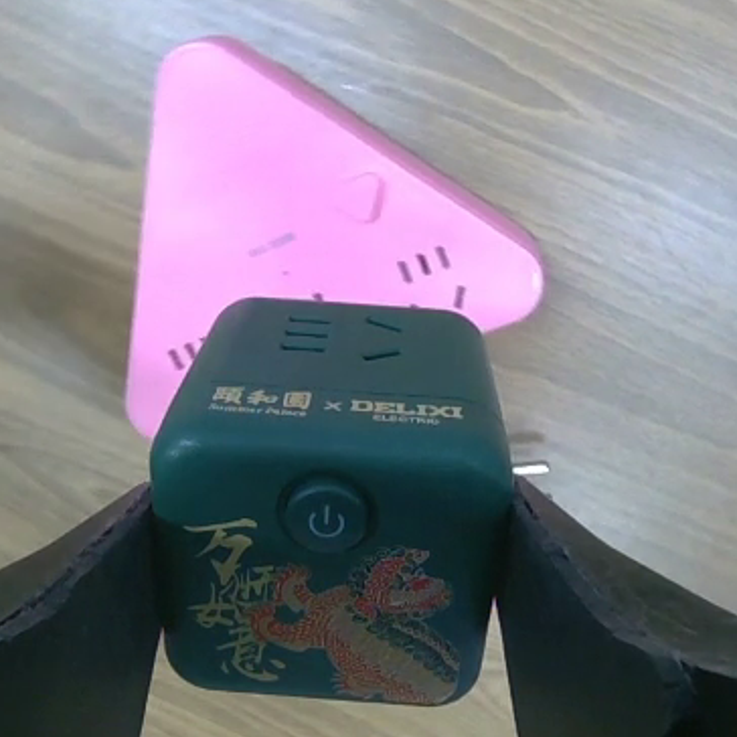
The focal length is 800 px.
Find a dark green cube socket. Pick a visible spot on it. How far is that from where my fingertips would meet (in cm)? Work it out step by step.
Where the fingertips would meet: pixel (331, 496), depth ≈ 14.9 cm
Dark green cube socket: pixel (326, 499), depth ≈ 12.0 cm
Ahead = object depth - fingertip depth = 12.0 - 14.9 = -2.9 cm
Right of the fingertips ≈ 0.0 cm
Down from the fingertips ≈ -0.3 cm
Straight-line distance = √(ahead² + right² + down²) = √((-2.9)² + 0.0² + (-0.3)²) = 2.9 cm
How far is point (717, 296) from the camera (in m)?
0.271
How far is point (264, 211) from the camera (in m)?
0.248
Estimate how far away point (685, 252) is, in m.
0.269
